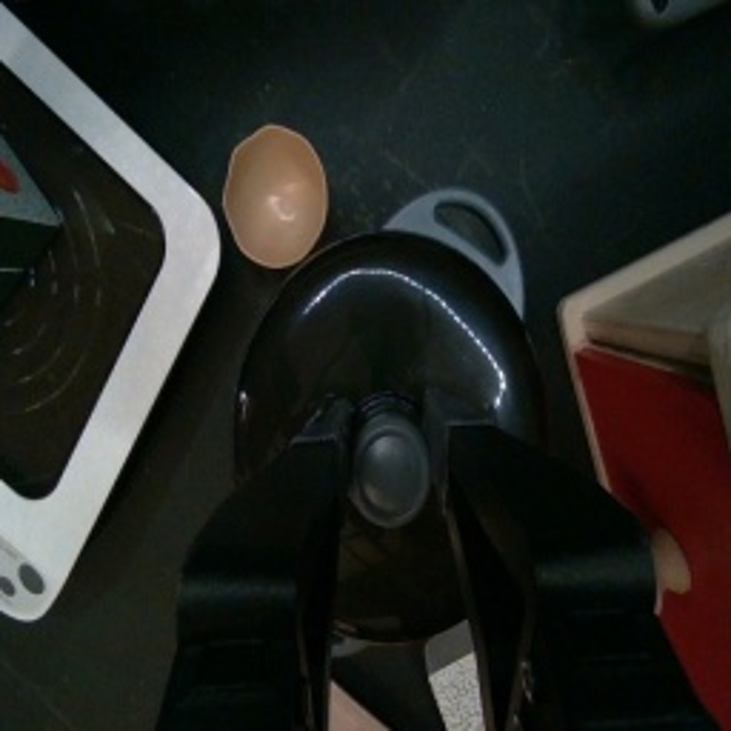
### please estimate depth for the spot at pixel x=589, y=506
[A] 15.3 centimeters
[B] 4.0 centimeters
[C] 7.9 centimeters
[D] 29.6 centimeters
[C] 7.9 centimeters

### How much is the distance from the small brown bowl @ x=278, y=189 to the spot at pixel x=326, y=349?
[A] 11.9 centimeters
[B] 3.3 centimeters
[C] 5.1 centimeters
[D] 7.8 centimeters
[D] 7.8 centimeters

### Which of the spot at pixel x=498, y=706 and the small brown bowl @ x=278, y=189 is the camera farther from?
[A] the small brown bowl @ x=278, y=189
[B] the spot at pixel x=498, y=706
[A] the small brown bowl @ x=278, y=189

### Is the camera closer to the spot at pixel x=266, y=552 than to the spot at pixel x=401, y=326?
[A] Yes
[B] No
[A] Yes

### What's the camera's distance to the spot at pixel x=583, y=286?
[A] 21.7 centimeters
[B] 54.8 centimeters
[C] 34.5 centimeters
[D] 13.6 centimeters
[A] 21.7 centimeters

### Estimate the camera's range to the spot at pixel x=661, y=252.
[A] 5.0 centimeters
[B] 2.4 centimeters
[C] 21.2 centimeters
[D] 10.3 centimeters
[C] 21.2 centimeters

